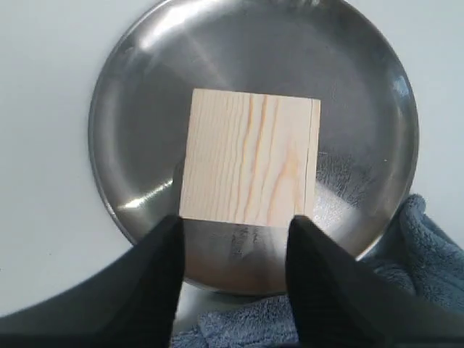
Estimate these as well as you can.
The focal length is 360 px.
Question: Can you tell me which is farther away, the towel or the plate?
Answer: The plate

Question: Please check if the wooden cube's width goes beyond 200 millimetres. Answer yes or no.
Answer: No

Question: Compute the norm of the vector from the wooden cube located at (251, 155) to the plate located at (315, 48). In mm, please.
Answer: 140 millimetres

